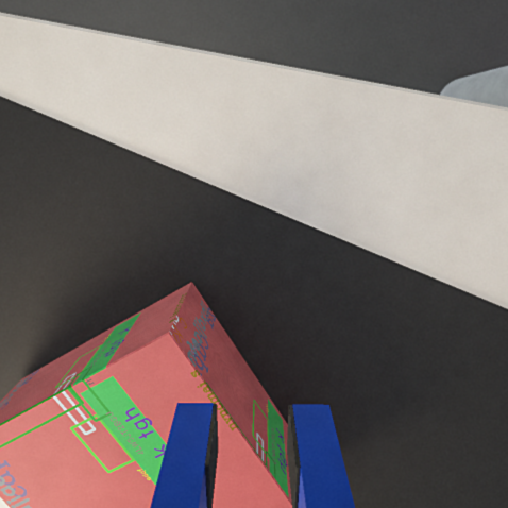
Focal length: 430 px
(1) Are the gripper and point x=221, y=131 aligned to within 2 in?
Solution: No
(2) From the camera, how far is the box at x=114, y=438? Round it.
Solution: Its depth is about 10 in.
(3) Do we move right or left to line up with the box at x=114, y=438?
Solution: It's left for the box at x=114, y=438.
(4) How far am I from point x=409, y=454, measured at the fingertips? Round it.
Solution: It measures 11 in.
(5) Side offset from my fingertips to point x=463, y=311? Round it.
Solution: About 6 in to the right.
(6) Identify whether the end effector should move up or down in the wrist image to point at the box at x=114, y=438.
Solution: It has to go down to point at the box at x=114, y=438.
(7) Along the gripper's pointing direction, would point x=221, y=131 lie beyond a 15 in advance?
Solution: No
